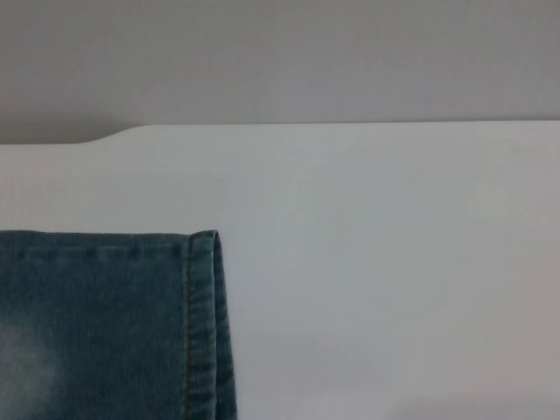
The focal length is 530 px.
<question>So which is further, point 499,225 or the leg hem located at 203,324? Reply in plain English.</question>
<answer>Of point 499,225 and the leg hem located at 203,324, the one sitting further away is point 499,225.</answer>
